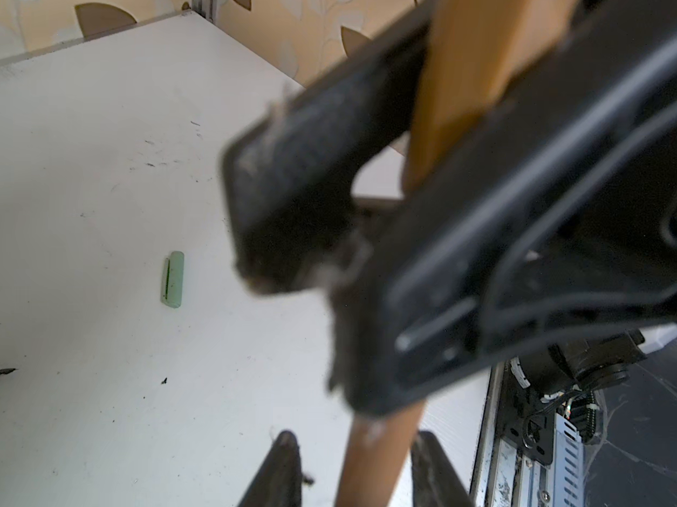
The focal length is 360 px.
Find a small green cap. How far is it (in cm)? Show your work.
Pixel: (171, 280)
Opposite edges: (170, 307), (174, 251)
Span in pixels = √((174 − 170)² + (307 − 251)²) = 56 px
Real span ≈ 5.7 cm
Distance = focal length × real span ÷ span in pixels = 360 × 5.7 ÷ 56 = 36.6 cm
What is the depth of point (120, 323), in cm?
32.7
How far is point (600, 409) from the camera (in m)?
0.471
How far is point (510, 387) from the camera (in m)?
0.436
